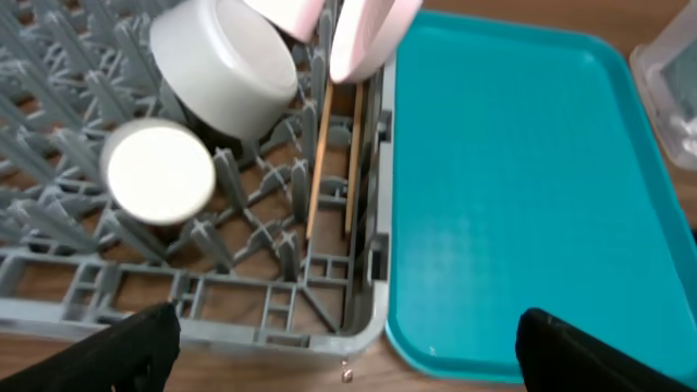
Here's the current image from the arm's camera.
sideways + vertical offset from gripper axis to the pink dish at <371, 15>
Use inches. Go 0.8 inches to the right and 3.1 inches up.
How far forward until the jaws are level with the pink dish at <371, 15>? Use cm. 30.0 centimeters ahead.
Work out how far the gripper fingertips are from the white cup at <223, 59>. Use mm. Around 205 millimeters, I'd say.
